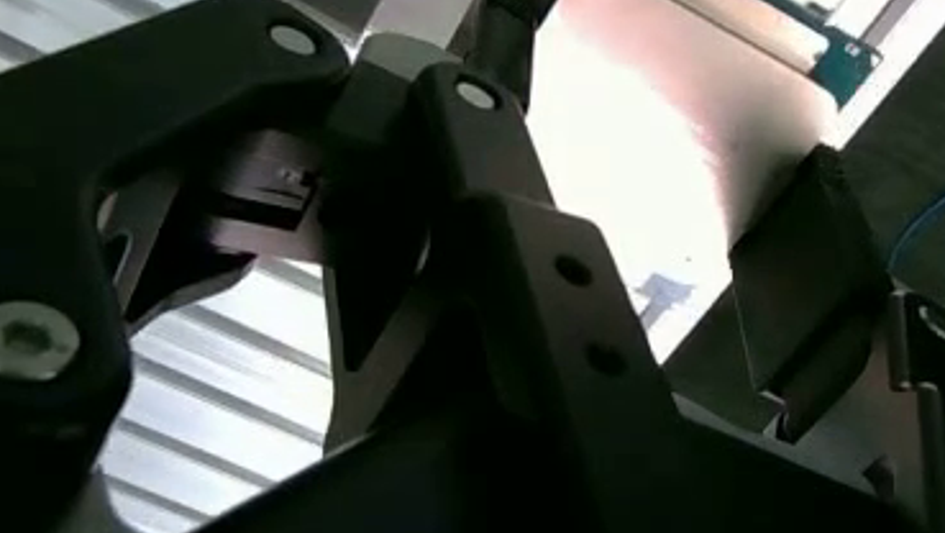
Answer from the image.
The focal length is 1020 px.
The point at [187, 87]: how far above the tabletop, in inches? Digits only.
9.5
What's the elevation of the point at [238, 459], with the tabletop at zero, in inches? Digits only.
0.0
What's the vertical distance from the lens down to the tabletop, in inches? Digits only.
12.7
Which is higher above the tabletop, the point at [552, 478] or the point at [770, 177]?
point at [552, 478]
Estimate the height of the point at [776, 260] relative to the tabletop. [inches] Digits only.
7.9
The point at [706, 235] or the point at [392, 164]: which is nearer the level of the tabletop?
point at [706, 235]
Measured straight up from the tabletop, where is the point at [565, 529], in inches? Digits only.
10.9
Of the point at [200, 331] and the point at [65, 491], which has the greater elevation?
point at [65, 491]
